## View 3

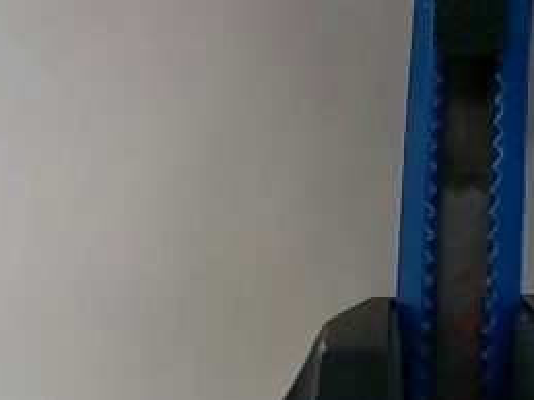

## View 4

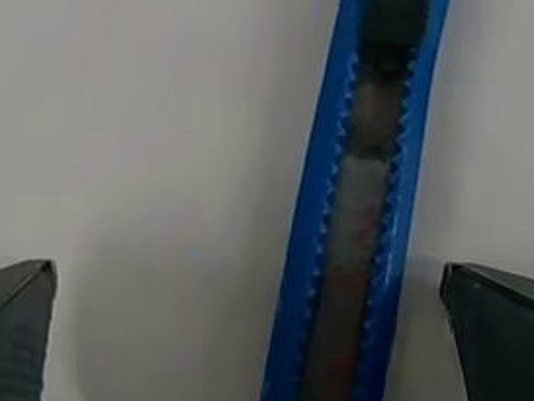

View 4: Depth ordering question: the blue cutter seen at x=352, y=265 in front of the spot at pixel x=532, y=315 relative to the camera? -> no
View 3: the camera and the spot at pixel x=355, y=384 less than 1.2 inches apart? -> no
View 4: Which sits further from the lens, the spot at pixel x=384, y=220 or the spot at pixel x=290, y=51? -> spot at pixel x=290, y=51
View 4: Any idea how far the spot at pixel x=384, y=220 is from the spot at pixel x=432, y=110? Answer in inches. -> 1
